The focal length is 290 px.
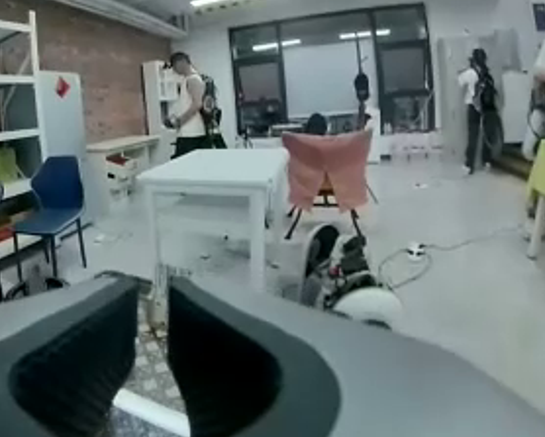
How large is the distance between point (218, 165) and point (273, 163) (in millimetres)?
274

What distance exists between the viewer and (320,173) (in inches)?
85.58

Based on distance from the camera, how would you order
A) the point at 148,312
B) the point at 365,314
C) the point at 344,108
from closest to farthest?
the point at 148,312
the point at 365,314
the point at 344,108

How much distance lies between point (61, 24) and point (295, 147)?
9.555 feet

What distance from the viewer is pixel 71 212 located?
1672 mm

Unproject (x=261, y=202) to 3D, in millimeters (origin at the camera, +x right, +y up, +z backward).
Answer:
(-41, 61, -1212)

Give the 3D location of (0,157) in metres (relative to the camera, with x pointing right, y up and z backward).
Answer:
(-1.995, 0.350, -1.549)

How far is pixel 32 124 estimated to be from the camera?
5.501 ft

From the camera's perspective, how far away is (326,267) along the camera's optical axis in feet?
4.99

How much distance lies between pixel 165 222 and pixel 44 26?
2.74 meters

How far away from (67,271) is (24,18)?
8.388ft

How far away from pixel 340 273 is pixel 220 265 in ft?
3.43

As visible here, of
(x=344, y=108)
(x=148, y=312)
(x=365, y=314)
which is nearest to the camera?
(x=148, y=312)

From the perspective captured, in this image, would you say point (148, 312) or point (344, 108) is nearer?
point (148, 312)

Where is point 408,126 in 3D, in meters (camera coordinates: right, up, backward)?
(2.397, 1.426, -5.112)

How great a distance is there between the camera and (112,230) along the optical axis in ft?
8.15

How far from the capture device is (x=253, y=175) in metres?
1.26

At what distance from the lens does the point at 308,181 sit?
2.24m

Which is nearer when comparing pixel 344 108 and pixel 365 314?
pixel 365 314

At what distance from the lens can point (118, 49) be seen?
3.28m

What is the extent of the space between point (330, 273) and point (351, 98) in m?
4.55

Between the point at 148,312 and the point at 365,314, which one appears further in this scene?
the point at 365,314

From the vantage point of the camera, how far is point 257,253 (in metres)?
1.28
